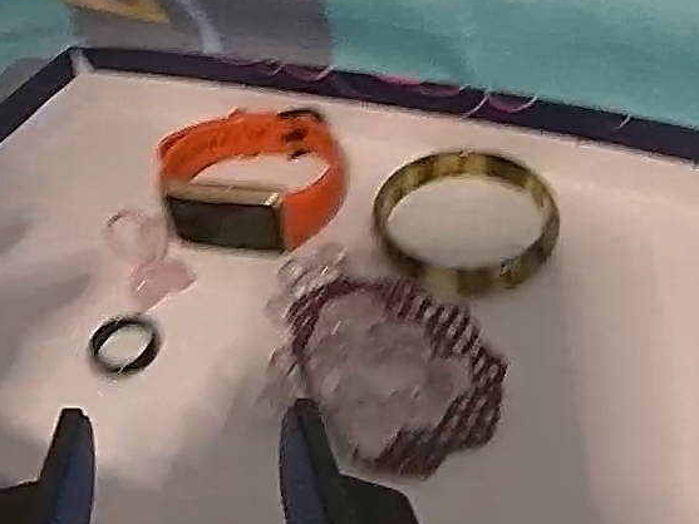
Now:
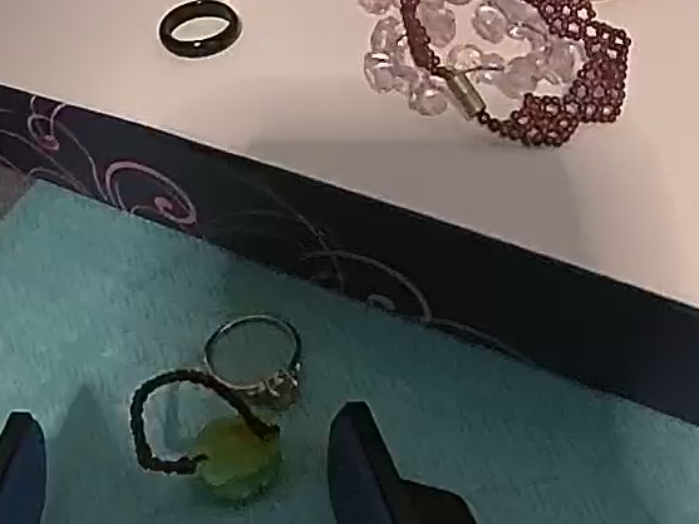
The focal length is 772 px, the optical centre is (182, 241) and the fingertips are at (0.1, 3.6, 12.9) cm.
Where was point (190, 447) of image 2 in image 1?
out of view
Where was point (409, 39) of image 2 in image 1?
[301, 368]
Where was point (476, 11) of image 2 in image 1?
[366, 336]
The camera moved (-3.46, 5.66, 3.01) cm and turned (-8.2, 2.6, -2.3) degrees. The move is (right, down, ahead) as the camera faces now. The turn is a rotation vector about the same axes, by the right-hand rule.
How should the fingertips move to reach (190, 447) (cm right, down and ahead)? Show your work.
In image 1: out of view, so can't triangulate
Depth ≈ 13.4 cm
Right of the camera = (x − centre x) × depth ÷ focal length = (190 − 182) × 13.4 ÷ 772 = 0.1 cm
Down from the camera = (y − centre y) × depth ÷ focal length = (447 − 241) × 13.4 ÷ 772 = 3.6 cm
Offset = (right, down, depth) − fingertips = (0.1, 3.6, 13.4) − (0.1, 3.6, 12.9) = (0.0, 0.0, 0.5) cm
Between the fingers? yes
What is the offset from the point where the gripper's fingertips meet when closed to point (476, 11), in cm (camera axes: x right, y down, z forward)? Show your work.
In image 1: (366, 336)
Lens distortion: too large to triangulate
Depth ≈ 17.8 cm
Right of the camera ≈ 7.4 cm
Down from the camera ≈ -5.8 cm
Offset = (right, down, depth) − fingertips = (7.4, -5.8, 17.8) − (0.1, 3.6, 12.9) = (7.3, -9.4, 4.9) cm
Between the fingers? no
